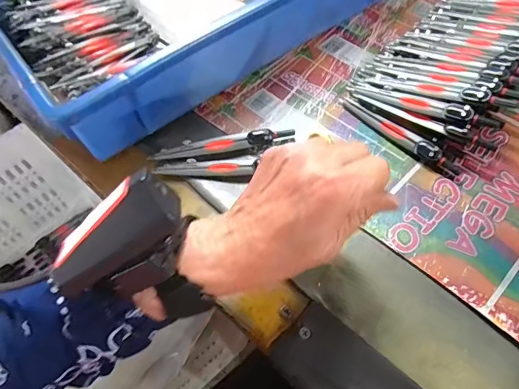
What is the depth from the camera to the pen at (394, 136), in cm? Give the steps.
Edges: (342, 100), (458, 173)
Physical size across the view ≈ 12.3 cm
Apparent size = √((458 - 342)² + (173 - 100)²) = 137 px
Focal length ≈ 400 px
Distance from the camera = focal length · physical size / apparent size = 400 · 12.3 / 137 = 35.9 cm
